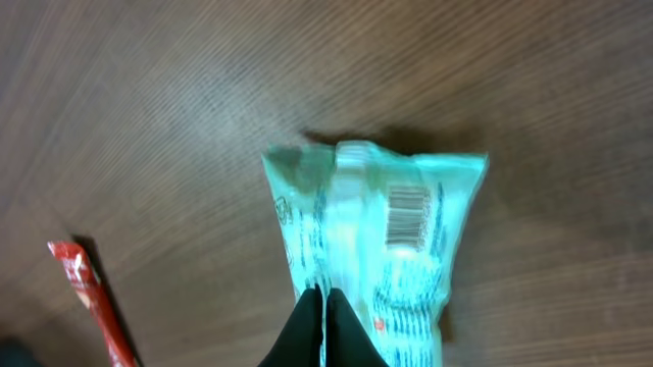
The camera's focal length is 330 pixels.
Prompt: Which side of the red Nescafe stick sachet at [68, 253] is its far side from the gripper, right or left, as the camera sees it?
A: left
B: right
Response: A

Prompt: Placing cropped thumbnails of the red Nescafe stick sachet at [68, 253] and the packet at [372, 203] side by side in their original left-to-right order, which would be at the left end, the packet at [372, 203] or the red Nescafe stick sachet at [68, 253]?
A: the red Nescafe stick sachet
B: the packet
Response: A

